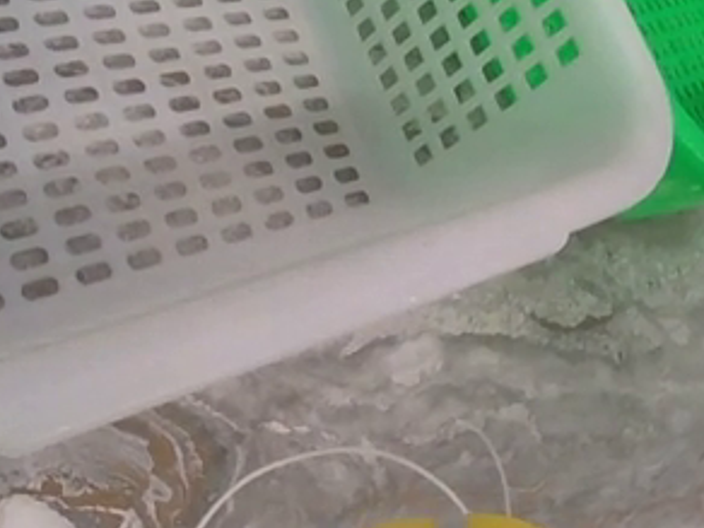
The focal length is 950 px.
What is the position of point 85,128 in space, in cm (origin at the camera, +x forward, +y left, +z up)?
(30.7, 8.4, 4.3)

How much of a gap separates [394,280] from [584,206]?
0.063 meters

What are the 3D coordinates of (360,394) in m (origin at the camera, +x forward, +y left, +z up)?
(0.317, -0.003, -0.043)

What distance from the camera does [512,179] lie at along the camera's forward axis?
0.967ft

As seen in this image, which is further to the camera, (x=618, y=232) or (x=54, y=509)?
(x=618, y=232)

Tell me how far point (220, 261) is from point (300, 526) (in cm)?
8.6

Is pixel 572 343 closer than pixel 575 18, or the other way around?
pixel 575 18

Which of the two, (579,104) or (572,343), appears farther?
(572,343)

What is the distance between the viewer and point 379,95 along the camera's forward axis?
34.1 centimetres

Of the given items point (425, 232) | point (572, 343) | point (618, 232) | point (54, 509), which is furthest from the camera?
point (618, 232)

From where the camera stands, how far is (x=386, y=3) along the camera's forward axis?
0.332m

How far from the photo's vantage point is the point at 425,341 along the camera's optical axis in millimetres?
334

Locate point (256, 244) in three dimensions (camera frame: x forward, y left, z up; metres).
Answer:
(0.313, 0.031, 0.006)

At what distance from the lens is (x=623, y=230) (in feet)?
1.281

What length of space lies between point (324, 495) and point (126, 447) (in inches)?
2.46

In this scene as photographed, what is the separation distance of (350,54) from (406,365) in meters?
0.115

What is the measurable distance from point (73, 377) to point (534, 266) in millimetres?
222

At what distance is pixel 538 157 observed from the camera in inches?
11.32

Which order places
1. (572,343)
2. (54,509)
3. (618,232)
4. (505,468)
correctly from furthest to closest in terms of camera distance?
(618,232)
(572,343)
(505,468)
(54,509)

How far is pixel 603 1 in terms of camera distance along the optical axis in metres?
0.274

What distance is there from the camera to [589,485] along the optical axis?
0.341 metres

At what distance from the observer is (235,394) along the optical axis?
300 millimetres

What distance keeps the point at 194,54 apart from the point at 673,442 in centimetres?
23.2
